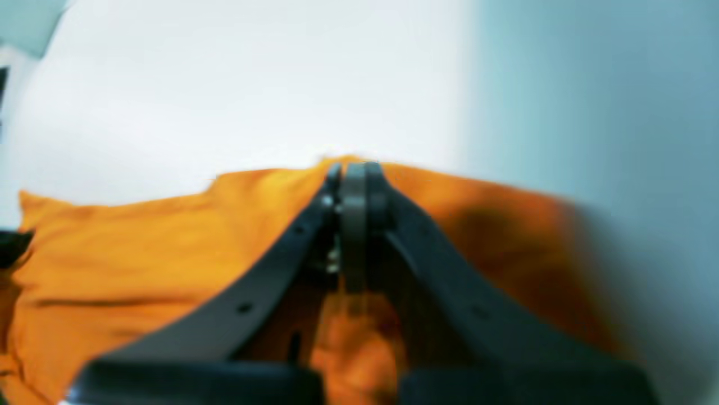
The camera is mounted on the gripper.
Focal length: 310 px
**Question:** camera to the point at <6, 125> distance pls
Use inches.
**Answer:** About 17.6 inches from the camera.

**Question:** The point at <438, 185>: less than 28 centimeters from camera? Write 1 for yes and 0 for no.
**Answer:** 1

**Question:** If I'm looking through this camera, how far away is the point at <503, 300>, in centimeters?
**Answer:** The camera is 6.1 centimeters from the point at <503, 300>.

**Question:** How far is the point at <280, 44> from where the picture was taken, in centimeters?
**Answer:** That's 23.3 centimeters.

